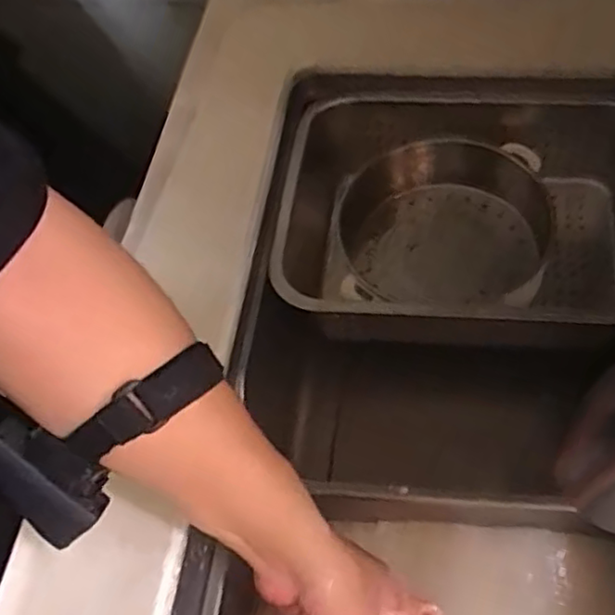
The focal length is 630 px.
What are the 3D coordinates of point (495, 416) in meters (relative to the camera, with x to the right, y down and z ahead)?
(0.209, 0.121, 0.662)

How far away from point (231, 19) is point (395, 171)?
22.8 cm

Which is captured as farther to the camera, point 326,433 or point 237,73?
point 326,433

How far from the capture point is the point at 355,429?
0.73 meters

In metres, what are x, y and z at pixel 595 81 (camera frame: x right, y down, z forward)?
(0.288, -0.222, 0.611)

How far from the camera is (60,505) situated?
1.111ft

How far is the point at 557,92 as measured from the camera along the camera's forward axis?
2.047ft

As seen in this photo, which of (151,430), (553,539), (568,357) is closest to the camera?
(151,430)

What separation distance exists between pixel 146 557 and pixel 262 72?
18.34 inches

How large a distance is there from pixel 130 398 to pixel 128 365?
0.053 feet

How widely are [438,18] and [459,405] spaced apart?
0.41m

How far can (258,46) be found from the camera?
671 mm

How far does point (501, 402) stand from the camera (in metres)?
0.65

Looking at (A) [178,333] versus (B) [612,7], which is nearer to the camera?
(A) [178,333]

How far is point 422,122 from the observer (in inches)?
26.35

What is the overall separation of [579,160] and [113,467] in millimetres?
562

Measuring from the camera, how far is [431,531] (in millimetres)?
497

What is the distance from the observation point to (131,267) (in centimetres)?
33.0

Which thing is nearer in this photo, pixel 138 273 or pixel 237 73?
pixel 138 273

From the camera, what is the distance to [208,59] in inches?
26.42

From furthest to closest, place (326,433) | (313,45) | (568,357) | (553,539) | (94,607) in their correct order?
(326,433) → (313,45) → (568,357) → (553,539) → (94,607)

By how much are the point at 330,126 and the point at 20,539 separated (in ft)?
1.51

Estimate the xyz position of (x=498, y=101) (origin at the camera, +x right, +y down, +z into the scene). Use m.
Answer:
(0.200, -0.208, 0.644)
